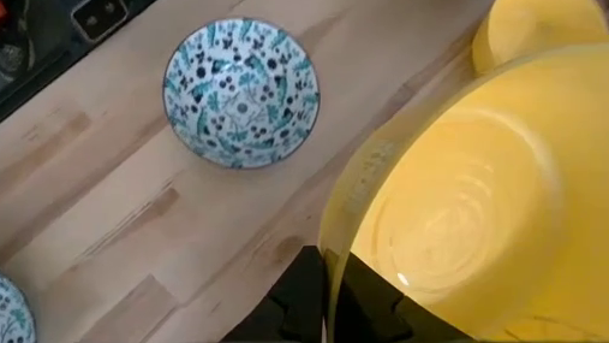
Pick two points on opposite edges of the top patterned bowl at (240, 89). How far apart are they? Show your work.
Real span: about 12.3 cm
Edges: (163, 93), (318, 93)
Span in the image = 318 - 163 = 155 px
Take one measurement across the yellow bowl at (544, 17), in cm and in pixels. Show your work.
Real span: about 11.7 cm
Edges: (477, 33), (595, 2)
Span in the image = sqrt((595 - 477)^2 + (33 - 2)^2) = 122 px
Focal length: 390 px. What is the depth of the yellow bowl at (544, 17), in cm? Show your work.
Distance from the camera = focal length * real span / span in the image = 390 * 11.7 / 122 = 37.4 cm
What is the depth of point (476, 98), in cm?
12.5
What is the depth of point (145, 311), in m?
0.339
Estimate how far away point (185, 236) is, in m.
0.348
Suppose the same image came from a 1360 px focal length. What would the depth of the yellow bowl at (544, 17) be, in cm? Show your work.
Distance from the camera = focal length * real span / span in the image = 1360 * 11.7 / 122 = 130.4 cm
